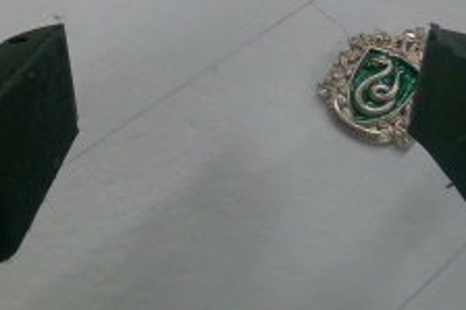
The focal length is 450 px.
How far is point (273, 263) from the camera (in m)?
0.13
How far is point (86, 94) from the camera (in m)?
0.16
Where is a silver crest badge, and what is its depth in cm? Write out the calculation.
Position in the image: (369, 84)
Edges: (361, 139), (376, 32)
Size in pixels = √((376 - 361)² + (139 - 32)²) = 108 px
Actual size ≈ 3.5 cm
Depth = focal length · actual size / size in pixels = 450 · 3.5 / 108 = 14.6 cm
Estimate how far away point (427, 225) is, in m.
0.13
